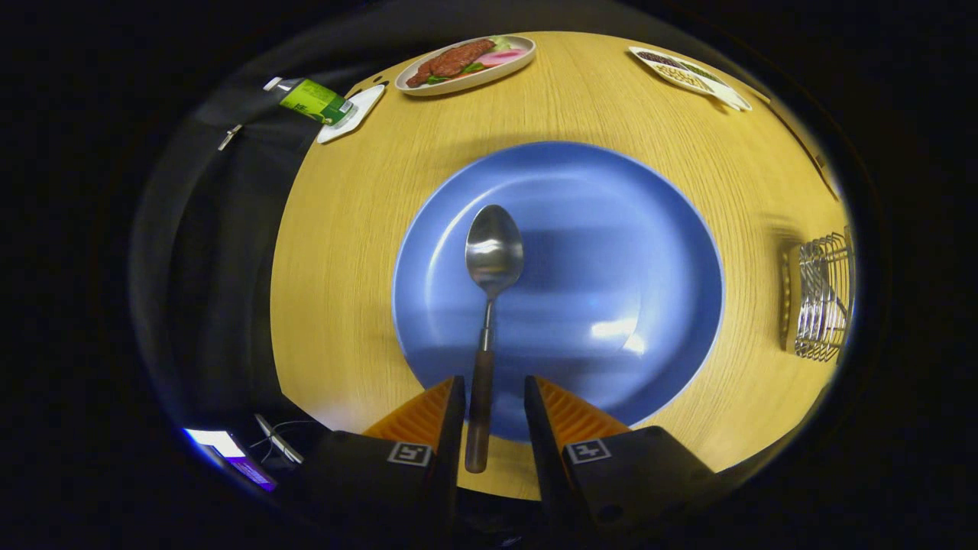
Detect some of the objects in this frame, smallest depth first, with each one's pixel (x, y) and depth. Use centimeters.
blue plate: [616, 301]; 13.5 cm
metal spoon: [494, 250]; 14.5 cm

